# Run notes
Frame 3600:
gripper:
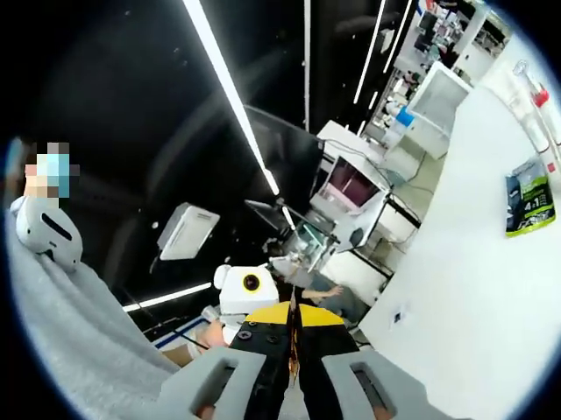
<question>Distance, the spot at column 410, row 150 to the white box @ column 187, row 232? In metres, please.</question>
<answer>4.10 meters.</answer>
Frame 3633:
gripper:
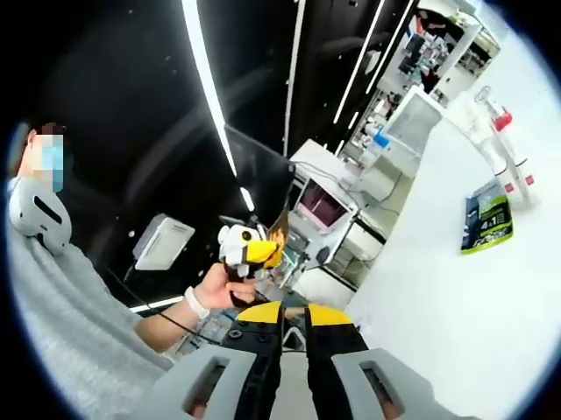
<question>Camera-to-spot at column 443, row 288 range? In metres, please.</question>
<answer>0.21 meters.</answer>
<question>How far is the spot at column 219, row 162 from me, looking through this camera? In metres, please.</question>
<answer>2.63 meters.</answer>
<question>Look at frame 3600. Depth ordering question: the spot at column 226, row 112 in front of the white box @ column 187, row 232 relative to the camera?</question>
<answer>Yes.</answer>
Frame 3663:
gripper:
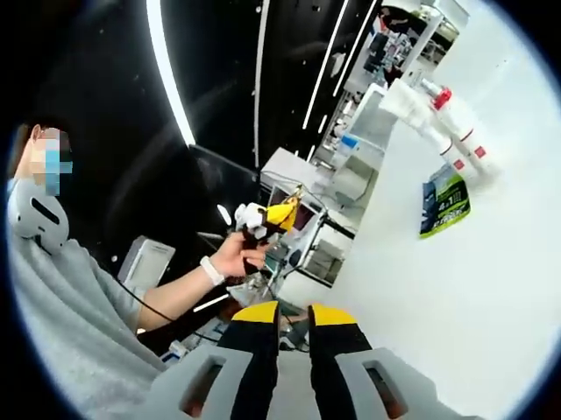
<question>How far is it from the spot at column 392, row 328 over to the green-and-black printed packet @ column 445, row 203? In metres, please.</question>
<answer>0.21 meters.</answer>
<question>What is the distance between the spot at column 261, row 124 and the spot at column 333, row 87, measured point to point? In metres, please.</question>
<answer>3.42 meters.</answer>
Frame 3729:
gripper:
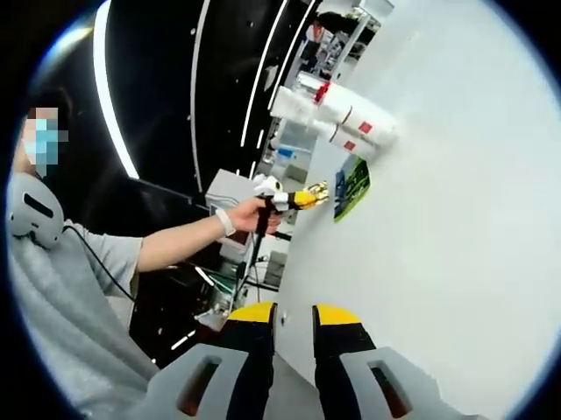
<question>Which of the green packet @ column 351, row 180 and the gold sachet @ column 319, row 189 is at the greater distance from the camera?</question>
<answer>The gold sachet.</answer>
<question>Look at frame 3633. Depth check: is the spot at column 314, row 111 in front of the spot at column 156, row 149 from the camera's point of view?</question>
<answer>No.</answer>
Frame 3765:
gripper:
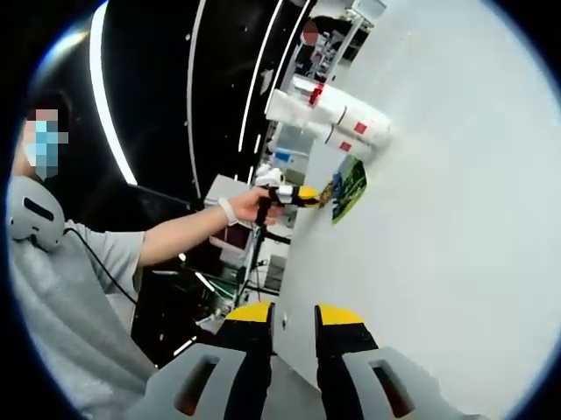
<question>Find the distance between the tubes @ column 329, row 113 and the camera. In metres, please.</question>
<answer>0.21 meters.</answer>
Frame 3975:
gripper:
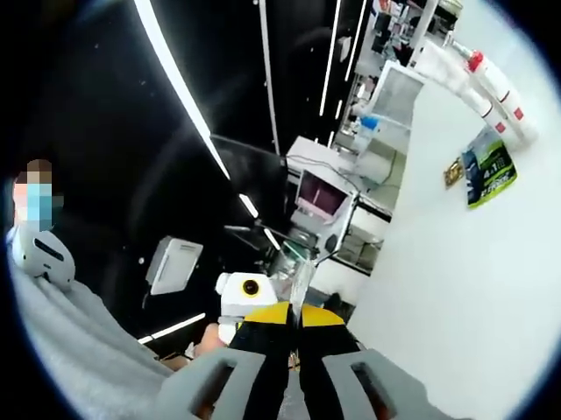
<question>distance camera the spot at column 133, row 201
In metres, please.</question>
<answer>1.51 meters.</answer>
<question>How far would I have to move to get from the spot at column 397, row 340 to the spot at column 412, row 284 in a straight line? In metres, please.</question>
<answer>0.11 meters.</answer>
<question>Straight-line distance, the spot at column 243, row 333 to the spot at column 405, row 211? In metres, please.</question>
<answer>0.54 meters.</answer>
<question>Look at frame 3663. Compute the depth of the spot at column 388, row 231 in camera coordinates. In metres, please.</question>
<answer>0.41 meters.</answer>
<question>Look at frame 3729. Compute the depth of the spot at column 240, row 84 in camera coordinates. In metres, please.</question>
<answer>3.37 meters.</answer>
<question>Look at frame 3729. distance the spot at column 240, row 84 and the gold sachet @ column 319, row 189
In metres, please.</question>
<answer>4.48 meters.</answer>
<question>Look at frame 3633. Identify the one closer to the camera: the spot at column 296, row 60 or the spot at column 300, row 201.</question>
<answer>The spot at column 300, row 201.</answer>
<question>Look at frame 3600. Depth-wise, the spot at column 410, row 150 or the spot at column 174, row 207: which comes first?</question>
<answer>The spot at column 174, row 207.</answer>
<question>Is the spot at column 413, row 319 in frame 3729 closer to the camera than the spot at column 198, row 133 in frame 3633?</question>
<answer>Yes.</answer>
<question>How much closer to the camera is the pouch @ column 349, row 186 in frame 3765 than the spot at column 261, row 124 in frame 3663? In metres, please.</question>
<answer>3.17 meters.</answer>
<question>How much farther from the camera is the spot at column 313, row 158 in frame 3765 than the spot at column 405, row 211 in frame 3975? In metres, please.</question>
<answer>0.35 meters.</answer>
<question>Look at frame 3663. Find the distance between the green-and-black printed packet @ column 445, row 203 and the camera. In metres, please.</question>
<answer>0.23 meters.</answer>
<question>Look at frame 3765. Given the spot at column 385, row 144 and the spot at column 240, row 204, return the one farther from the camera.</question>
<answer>The spot at column 240, row 204.</answer>
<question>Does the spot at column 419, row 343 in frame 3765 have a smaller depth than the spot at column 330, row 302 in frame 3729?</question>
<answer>Yes.</answer>
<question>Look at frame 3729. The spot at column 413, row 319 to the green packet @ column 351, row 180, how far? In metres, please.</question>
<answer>0.26 meters.</answer>
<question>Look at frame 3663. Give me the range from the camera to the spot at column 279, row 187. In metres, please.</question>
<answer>0.79 meters.</answer>
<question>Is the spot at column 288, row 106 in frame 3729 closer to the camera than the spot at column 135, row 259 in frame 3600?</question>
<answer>Yes.</answer>
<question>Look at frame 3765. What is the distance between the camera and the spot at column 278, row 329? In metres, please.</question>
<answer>0.44 meters.</answer>
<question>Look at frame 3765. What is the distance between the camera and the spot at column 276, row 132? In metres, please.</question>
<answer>1.12 meters.</answer>
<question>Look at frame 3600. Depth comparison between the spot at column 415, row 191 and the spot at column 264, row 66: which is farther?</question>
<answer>The spot at column 415, row 191.</answer>
